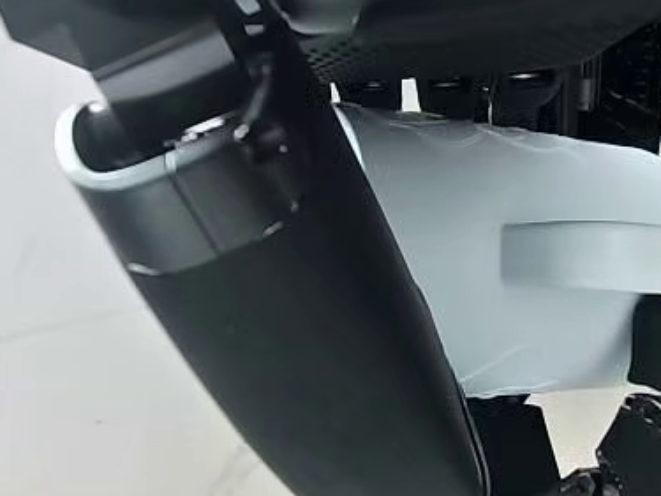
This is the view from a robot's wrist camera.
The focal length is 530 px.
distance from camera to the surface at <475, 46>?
Approximately 0.070 m
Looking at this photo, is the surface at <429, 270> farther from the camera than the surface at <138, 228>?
Yes
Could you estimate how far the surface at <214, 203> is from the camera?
Approximately 0.065 m
